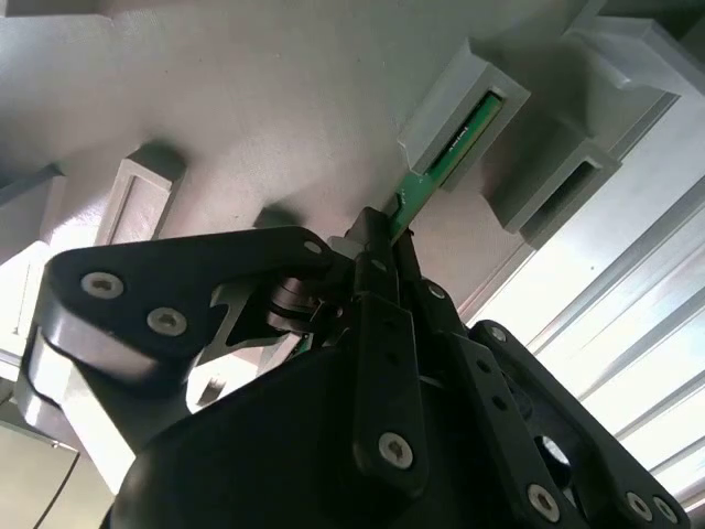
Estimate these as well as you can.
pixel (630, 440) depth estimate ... 232 mm
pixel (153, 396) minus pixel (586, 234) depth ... -97 mm
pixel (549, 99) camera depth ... 138 mm
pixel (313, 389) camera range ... 78 mm
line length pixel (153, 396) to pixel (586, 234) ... 161 mm
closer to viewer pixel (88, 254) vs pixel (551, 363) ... pixel (88, 254)
